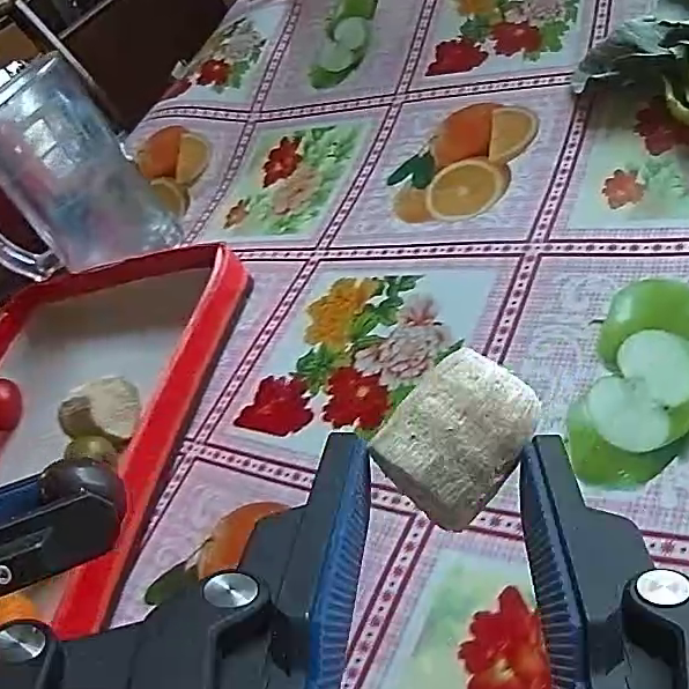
<question>How wide is the pale cylindrical chunk at pixel <450, 447>, so I know how far to open the claw? Give it in inches.</question>
<answer>1.1</answer>
<question>Find the distance between the red fruit at pixel <0, 401> and the camera. Give it in inches.</question>
<answer>14.1</answer>
<question>Q: distance between the pale cylindrical chunk at pixel <450, 447> and the red fruit at pixel <0, 401>? Give it in inches.</question>
<answer>14.0</answer>
<question>Compute the depth of the pale cylindrical chunk at pixel <450, 447> in camera coordinates. Give it in inches.</question>
<answer>4.7</answer>
